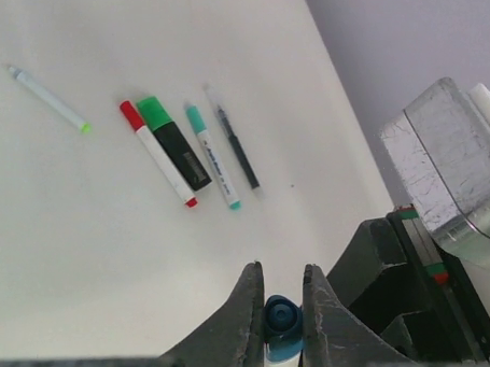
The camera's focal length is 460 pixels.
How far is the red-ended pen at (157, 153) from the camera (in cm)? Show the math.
Physical size ≈ 12.0 cm
Edges: (122, 102), (194, 206)
Size in pixels = sqrt((194 - 122)^2 + (206 - 102)^2) = 126 px
Depth = focal length * physical size / size in pixels = 460 * 12.0 / 126 = 43.8 cm
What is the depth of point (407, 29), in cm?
67.0
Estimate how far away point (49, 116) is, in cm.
40.4
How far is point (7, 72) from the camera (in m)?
0.395
